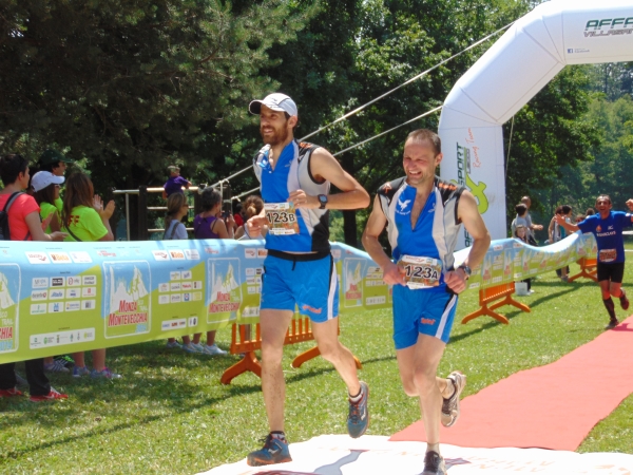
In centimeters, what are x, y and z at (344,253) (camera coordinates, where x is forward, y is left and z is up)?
(980, -33, -19)

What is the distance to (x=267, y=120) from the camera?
5.43 metres

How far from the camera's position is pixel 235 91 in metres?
12.1

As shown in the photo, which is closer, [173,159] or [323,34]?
[173,159]

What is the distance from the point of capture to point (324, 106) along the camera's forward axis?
82.7 feet

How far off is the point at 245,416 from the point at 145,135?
8691 mm

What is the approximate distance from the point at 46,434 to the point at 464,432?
317cm

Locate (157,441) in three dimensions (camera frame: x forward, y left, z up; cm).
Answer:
(607, 117, -150)

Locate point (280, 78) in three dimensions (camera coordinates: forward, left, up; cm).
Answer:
(2280, 100, 438)

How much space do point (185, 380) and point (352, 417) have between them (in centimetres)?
337

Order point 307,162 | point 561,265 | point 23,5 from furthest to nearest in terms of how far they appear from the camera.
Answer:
point 561,265
point 23,5
point 307,162

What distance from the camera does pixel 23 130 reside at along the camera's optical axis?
1059 cm

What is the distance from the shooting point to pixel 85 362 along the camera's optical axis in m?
9.76

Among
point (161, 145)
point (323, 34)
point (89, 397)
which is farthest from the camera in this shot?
point (323, 34)

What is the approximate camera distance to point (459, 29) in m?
39.8

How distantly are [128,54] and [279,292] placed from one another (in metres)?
8.05

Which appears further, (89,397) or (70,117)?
(70,117)

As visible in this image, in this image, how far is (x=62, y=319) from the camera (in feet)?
20.7

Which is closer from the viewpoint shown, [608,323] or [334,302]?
[334,302]

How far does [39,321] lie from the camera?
20.0ft

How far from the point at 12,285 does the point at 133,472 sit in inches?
64.1

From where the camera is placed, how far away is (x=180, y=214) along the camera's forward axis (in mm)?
10250

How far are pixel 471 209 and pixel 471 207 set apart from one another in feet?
0.04
